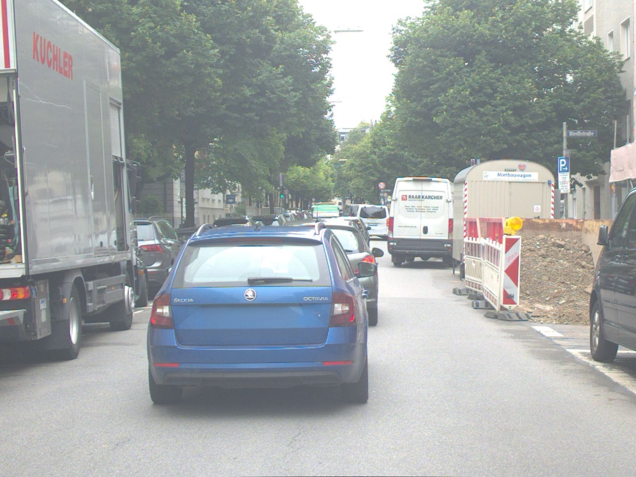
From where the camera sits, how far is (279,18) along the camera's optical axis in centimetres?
3202

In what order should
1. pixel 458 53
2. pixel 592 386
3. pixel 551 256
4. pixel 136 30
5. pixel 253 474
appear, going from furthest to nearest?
pixel 458 53 → pixel 136 30 → pixel 551 256 → pixel 592 386 → pixel 253 474

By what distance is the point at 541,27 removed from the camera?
45.4m

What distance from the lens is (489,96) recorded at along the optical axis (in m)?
44.5

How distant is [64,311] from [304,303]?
5142 mm

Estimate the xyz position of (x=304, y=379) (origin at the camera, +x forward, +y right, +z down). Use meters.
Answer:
(9.87, -0.10, 1.01)

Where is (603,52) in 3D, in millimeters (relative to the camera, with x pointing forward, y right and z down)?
(46325, 9752, -6302)

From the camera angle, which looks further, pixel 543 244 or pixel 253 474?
pixel 543 244

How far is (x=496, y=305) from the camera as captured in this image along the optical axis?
22.6m

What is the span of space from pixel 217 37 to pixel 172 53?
4.35 ft

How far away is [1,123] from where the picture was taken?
1470cm

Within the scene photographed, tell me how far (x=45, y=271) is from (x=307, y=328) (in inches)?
156

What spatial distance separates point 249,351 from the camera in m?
9.96

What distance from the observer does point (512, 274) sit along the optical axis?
20620 mm

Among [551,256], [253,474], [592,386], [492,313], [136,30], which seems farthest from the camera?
[136,30]

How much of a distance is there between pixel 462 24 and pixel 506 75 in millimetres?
2465

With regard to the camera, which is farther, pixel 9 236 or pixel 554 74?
pixel 554 74

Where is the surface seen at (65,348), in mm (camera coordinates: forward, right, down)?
(14530, -2687, 1164)

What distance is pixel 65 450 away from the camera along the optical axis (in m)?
9.06

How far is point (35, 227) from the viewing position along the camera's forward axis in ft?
41.4

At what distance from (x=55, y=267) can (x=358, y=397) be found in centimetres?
394

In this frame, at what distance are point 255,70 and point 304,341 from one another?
25.9 m

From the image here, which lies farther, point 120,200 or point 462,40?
point 462,40
